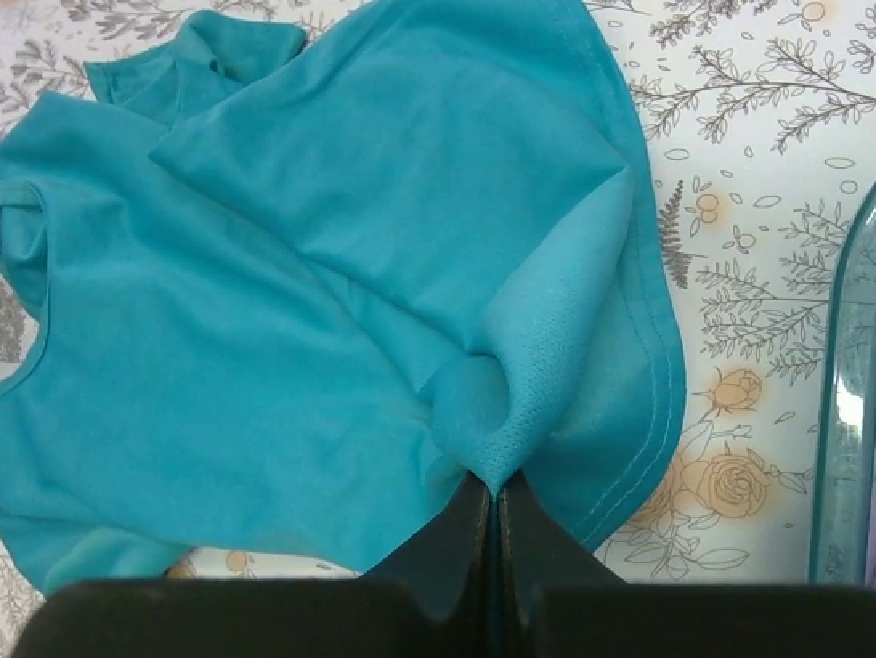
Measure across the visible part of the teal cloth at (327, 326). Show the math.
True span ≈ 25.6 cm
Opposite edges: (308, 48), (344, 563)
Apparent span = √((344 - 308)² + (563 - 48)²) = 516 px
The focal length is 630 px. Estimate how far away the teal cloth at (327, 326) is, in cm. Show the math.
Distance from the camera = focal length × true span / apparent span = 630 × 25.6 / 516 = 31.3 cm
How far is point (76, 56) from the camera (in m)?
0.403
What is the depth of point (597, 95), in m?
0.282
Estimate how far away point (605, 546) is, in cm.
27.3
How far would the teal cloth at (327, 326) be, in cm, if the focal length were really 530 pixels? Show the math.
Distance from the camera = focal length × true span / apparent span = 530 × 25.6 / 516 = 26.3 cm
